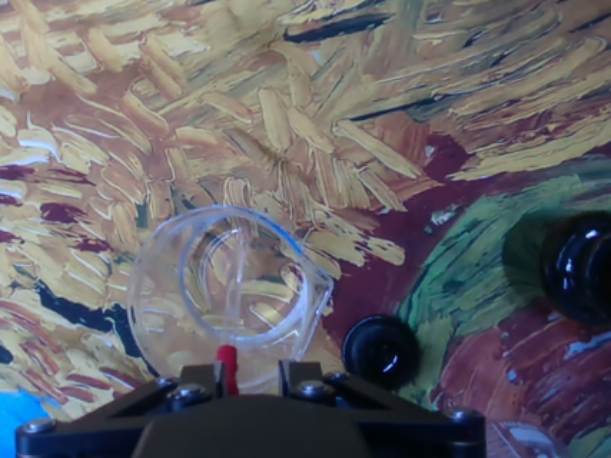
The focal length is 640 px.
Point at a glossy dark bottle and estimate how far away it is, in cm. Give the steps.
Position in the image: (608, 264)
Edge pixels: (593, 212), (593, 324)
Span in pixels = 324 - 212 = 112 px
Actual span ~ 5.2 cm
Depth = focal length * actual span / span in pixels = 640 * 5.2 / 112 = 29.7 cm
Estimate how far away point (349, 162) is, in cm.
38.8
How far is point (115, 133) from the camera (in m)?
0.399
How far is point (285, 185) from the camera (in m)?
0.390
